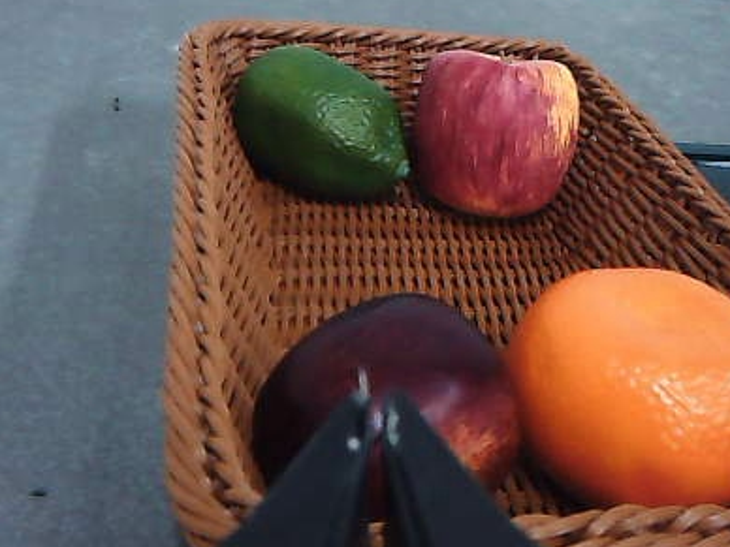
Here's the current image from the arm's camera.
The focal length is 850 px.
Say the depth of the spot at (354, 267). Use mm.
339 mm
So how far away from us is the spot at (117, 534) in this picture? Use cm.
24.4 cm
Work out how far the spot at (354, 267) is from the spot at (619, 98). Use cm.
14.7 cm
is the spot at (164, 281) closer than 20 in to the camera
yep
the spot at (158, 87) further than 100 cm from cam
nope
